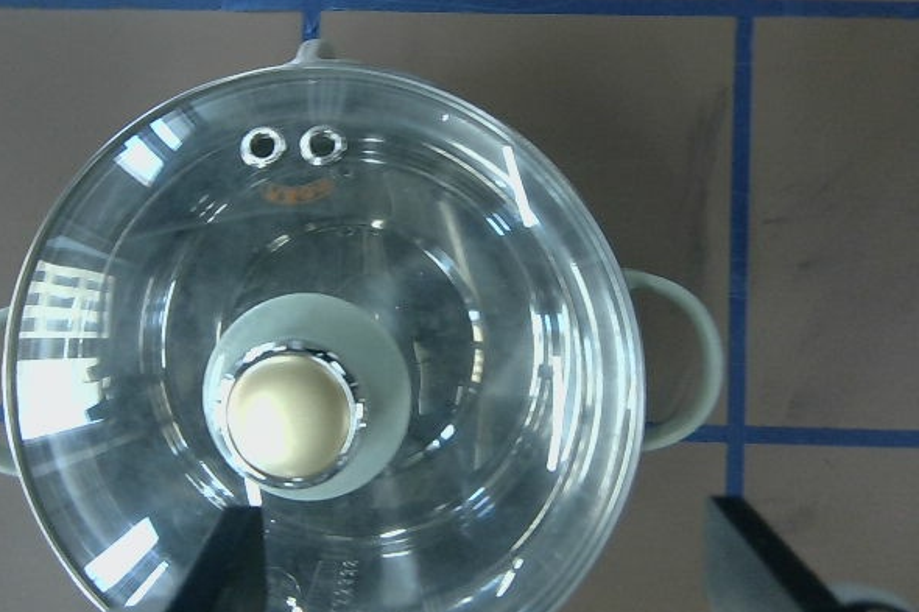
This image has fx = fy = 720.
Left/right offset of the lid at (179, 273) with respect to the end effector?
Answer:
Should be 12.3 cm to the left.
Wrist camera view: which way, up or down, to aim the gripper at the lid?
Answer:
Move the hand up.
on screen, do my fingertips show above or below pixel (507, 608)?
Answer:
In the 2D image, the fingertips are above pixel (507, 608).
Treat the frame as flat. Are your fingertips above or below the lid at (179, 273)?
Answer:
In the frame, the fingertips are below the lid at (179, 273).
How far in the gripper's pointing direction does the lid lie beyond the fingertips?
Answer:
17.0 cm.
